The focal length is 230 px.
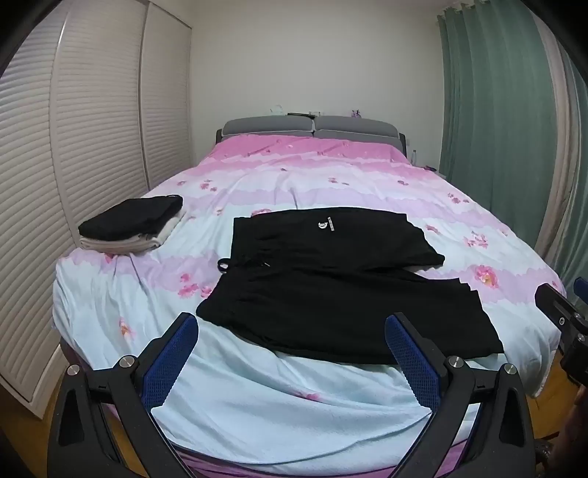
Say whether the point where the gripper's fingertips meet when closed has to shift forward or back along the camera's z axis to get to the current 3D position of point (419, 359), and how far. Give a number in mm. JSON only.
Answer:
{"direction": "back", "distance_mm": 60}

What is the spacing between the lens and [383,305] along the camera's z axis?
37.8cm

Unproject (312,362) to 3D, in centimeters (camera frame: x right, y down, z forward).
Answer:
(3.0, 15.8, 28.8)

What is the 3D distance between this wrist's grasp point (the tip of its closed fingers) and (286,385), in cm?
18.9

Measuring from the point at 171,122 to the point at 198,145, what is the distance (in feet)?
1.767

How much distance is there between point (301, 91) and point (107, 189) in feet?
6.792

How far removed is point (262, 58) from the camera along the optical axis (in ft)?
5.921

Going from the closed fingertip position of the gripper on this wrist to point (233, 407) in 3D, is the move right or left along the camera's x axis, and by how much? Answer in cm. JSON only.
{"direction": "left", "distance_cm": 7.3}

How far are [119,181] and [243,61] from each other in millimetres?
1827

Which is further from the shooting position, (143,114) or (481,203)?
(481,203)

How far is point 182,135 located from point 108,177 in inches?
47.83

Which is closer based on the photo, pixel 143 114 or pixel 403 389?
pixel 403 389

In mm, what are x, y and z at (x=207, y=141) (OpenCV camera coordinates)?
(-974, -1257, 2291)

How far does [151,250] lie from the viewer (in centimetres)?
54.1

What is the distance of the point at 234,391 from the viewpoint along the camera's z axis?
24.6cm

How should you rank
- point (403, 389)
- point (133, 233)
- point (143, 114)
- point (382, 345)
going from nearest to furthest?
point (403, 389), point (382, 345), point (133, 233), point (143, 114)

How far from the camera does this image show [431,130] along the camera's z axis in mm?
2011

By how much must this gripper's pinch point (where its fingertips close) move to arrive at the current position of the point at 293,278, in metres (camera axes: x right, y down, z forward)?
(0.005, 0.023, 0.313)

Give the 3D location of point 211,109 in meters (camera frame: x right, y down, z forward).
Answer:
(-0.901, -1.596, 2.098)

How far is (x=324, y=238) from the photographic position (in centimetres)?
55.9

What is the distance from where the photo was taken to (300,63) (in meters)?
1.834

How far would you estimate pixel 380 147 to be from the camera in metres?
1.615

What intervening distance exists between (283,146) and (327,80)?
118.1cm

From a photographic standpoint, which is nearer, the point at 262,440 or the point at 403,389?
the point at 262,440

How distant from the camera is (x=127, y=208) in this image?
0.610 meters

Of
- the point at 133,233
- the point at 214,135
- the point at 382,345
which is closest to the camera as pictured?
the point at 382,345

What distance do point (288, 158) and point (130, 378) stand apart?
1438 mm
